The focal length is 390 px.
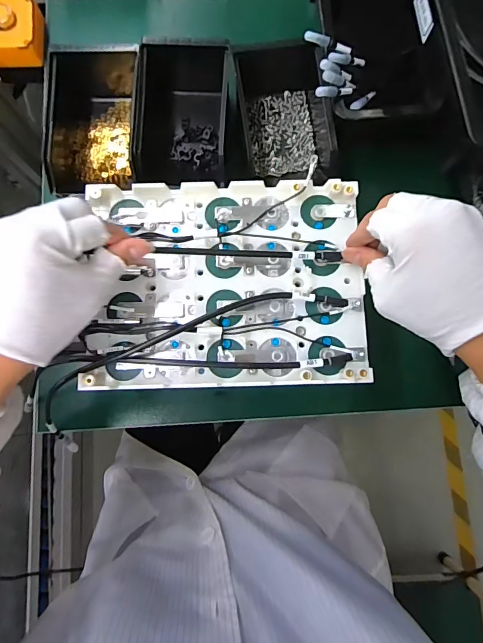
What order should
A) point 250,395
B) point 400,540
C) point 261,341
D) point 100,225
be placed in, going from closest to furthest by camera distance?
point 100,225, point 261,341, point 250,395, point 400,540

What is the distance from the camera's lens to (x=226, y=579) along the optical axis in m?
0.368

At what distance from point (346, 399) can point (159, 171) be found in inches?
14.00

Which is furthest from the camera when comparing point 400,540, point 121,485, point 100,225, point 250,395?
point 400,540

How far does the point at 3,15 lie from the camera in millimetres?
499

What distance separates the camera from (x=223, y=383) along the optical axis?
320 mm

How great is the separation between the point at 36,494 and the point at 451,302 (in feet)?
2.717

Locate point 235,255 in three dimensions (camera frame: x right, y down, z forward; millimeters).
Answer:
(-5, -57, 335)

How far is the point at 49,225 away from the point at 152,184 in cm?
12.0

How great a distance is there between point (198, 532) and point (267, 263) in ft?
1.069

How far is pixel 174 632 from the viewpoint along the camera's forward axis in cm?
29.1

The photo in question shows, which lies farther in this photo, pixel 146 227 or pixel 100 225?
pixel 146 227

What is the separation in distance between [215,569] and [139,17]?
0.712 m

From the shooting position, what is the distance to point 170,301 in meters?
0.329

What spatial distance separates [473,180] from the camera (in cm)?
46.3

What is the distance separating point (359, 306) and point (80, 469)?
0.702 metres

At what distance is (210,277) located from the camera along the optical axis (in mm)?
338

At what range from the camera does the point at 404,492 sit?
1.187m

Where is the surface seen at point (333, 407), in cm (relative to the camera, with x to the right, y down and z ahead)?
(11.1, 10.3, 47.0)

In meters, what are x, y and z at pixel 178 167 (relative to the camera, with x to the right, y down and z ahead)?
(-0.080, -0.195, 0.493)

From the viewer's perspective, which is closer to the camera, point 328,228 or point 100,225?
point 100,225

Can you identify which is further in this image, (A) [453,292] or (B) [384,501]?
(B) [384,501]

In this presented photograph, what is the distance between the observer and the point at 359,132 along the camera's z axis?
50.1 centimetres
